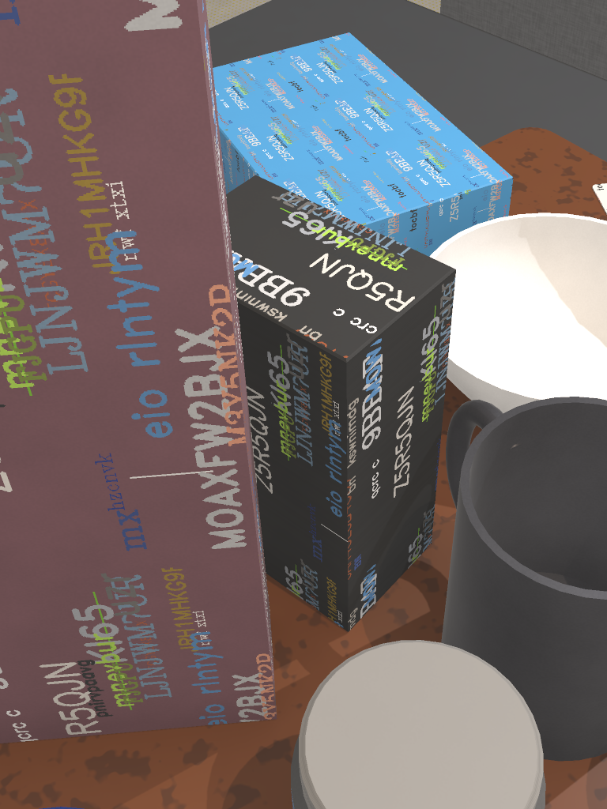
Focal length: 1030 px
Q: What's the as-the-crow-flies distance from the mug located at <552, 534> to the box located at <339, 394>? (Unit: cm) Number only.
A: 14.2
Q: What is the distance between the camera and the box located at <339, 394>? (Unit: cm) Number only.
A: 33.3
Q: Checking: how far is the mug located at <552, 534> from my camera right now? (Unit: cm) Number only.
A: 42.5
